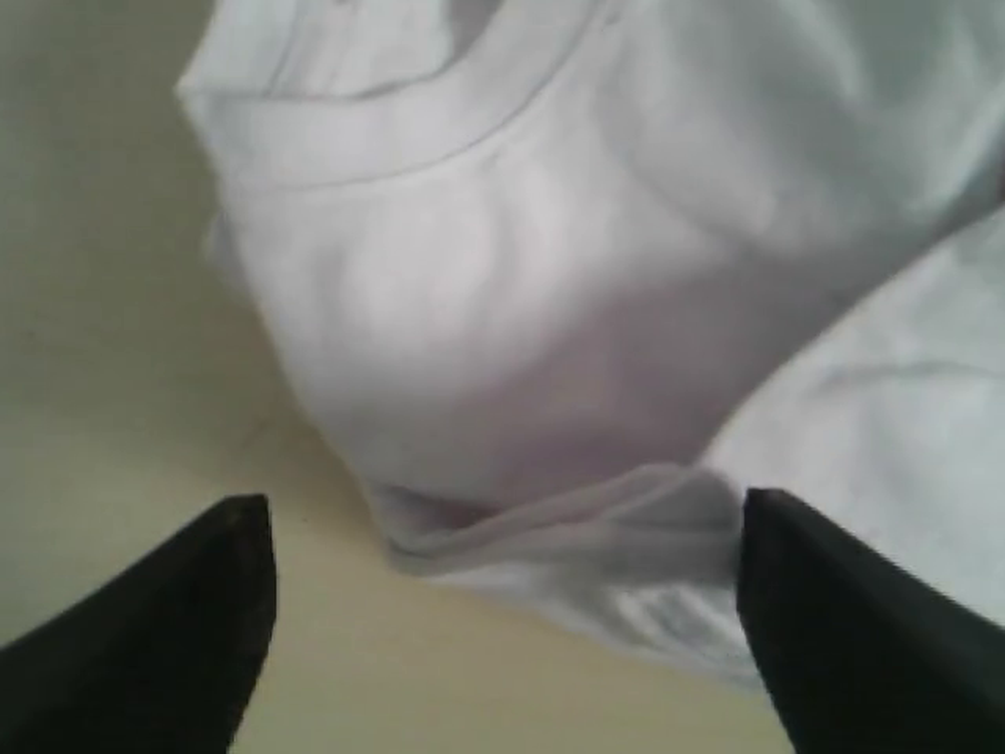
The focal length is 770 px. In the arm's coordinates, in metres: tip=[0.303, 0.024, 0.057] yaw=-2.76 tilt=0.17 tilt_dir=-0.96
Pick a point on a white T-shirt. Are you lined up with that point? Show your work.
White T-shirt: pixel (528, 234)
Where the gripper would land: (517, 412)
Gap right in the picture: about 0.003 m
Gap up in the picture: about 0.044 m
Picture right, in the arm's axes = (cos(yaw), sin(yaw)) = (cos(-2.76), sin(-2.76)) = (-0.928, -0.372)
Picture up, in the arm's axes = (-sin(yaw), cos(yaw)) = (0.372, -0.928)
Move = gap right * picture right + gap up * picture up = 0.003 * (-0.928, -0.372) + 0.044 * (0.372, -0.928) = (0.014, -0.042) m
Goal = tip + move = (0.303, 0.024) + (0.014, -0.042) = (0.317, -0.018) m
Length of the move = sqrt(0.014^2 + (-0.042)^2) = 0.044 m
Lined up (within 0.02 m)? 0.044 >= 0.02, so no
